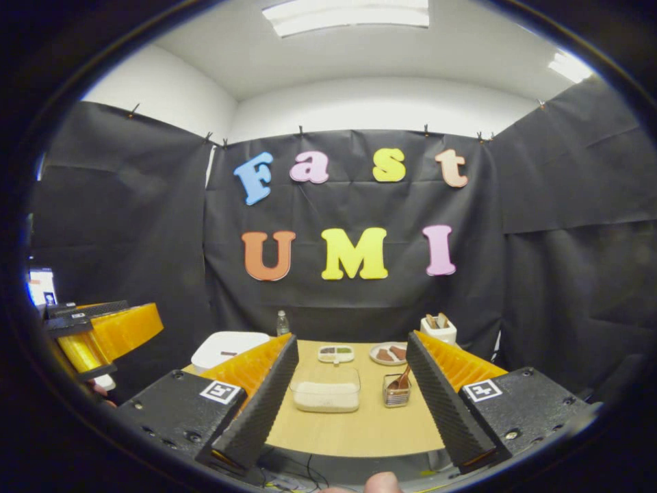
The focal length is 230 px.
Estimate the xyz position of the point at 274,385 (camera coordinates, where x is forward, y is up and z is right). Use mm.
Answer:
(88, -79, -29)

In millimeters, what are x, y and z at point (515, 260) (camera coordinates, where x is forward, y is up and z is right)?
(937, -87, 1080)

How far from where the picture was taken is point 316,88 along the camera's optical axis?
1811 mm

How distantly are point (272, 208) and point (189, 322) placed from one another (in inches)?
35.93

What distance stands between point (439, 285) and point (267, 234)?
3.394 ft

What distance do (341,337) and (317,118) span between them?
6.546ft

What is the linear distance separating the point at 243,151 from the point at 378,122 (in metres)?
1.148

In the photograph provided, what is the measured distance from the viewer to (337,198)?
1.269m

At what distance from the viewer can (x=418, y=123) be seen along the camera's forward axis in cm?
151.4

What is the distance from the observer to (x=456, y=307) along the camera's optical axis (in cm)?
105.5

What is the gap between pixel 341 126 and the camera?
1380 mm

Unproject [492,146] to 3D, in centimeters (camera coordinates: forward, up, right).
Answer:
(114.3, 87.5, 120.1)

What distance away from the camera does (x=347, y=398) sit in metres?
0.497

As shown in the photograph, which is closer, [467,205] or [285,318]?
[285,318]

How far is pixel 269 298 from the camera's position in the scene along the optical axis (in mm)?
1199

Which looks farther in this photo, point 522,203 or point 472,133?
point 472,133

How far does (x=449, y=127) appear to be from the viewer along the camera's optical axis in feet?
4.260

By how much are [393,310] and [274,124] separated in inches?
81.47

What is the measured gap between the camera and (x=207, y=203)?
4.145 ft

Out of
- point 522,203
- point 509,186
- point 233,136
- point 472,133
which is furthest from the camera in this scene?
point 233,136

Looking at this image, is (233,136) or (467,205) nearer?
(467,205)

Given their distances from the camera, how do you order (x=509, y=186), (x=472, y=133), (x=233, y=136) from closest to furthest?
(x=509, y=186), (x=472, y=133), (x=233, y=136)

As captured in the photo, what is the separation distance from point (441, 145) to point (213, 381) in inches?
67.20
